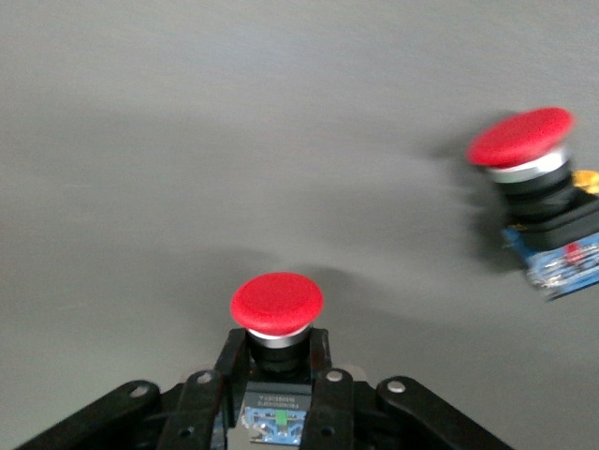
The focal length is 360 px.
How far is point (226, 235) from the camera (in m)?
0.207
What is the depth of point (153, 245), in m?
0.216
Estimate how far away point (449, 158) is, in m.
0.175
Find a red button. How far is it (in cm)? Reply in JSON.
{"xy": [275, 304], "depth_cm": 14.5}
